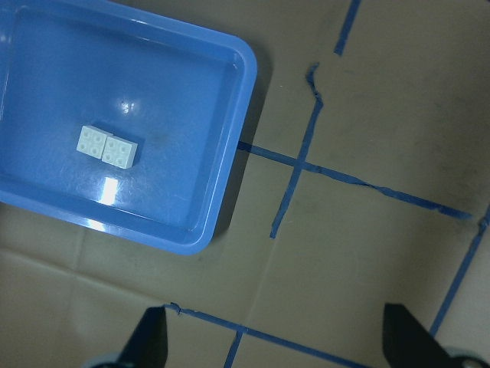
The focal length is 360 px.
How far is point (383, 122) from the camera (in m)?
0.424
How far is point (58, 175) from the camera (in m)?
0.473
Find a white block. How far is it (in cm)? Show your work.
Pixel: (119, 151)
Edge pixels: (105, 147), (133, 157)
Apparent size = √((133 - 105)² + (157 - 147)²) = 30 px
Actual size ≈ 3.6 cm
Distance from the camera = focal length · actual size / apparent size = 360 · 3.6 / 30 = 43.2 cm
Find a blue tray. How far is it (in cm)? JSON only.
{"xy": [165, 83], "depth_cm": 43.9}
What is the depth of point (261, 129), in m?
0.438
